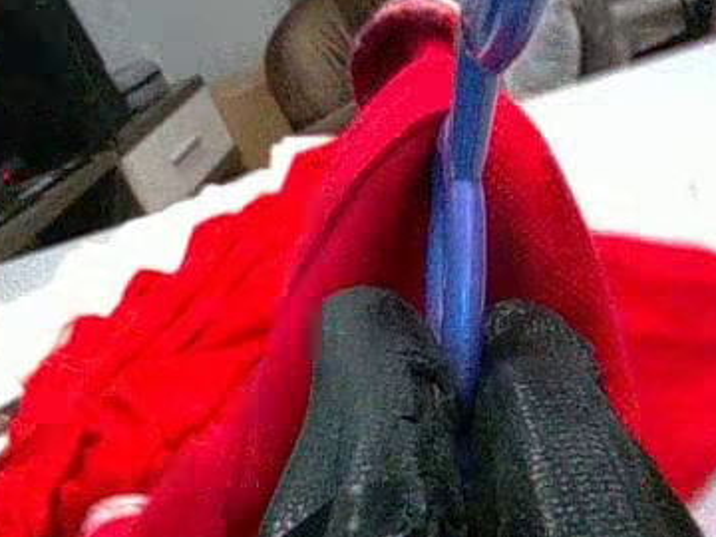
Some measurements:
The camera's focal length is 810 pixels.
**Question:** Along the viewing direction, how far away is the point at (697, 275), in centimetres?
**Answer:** Maybe 34.8 cm.

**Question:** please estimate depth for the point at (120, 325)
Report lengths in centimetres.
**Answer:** About 62.2 cm.

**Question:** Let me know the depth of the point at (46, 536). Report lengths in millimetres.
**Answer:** 373 mm.

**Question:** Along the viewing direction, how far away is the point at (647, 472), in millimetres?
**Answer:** About 64 mm.

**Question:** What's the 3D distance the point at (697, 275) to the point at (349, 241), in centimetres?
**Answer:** Roughly 27.5 cm in a straight line.

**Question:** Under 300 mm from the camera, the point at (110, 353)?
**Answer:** No.

